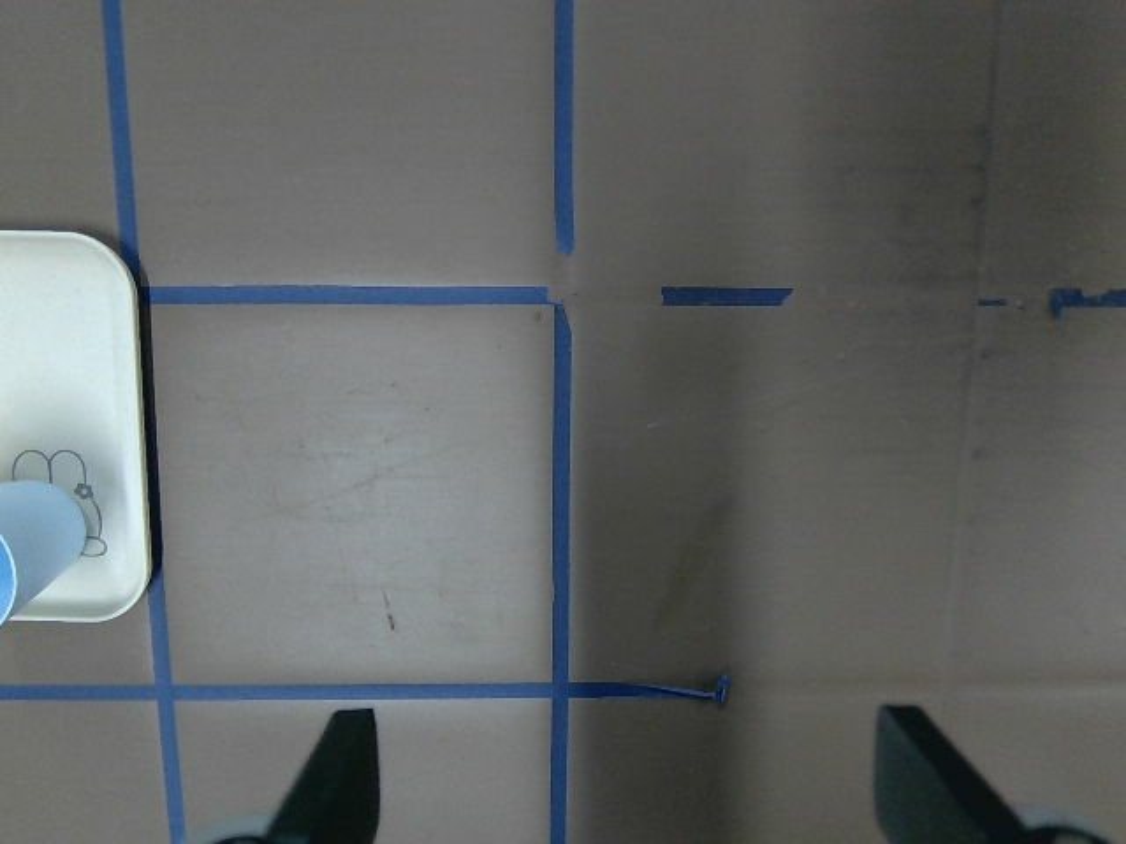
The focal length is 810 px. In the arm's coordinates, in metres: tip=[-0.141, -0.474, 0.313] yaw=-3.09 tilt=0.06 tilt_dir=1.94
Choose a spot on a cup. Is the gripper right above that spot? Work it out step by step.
Cup: at (41, 517)
Spot straight below the gripper: (578, 435)
Error right in the picture ≈ -0.289 m
Error up in the picture ≈ -0.033 m
Picture right, in the arm's axes = (cos(yaw), sin(yaw)) = (cos(-3.09), sin(-3.09)) = (-0.999, -0.052)
Picture up, in the arm's axes = (-sin(yaw), cos(yaw)) = (0.052, -0.999)
Move = error right × picture right + error up × picture up = -0.289 × (-0.999, -0.052) + (-0.033) × (0.052, -0.999) = (0.287, 0.048) m
Goal = tip + move = (-0.141, -0.474) + (0.287, 0.048) = (0.146, -0.426) m
Length of the move = √(0.287² + 0.048²) = 0.291 m
Lined up (within 0.02 m)? 0.291 ≥ 0.02, so no
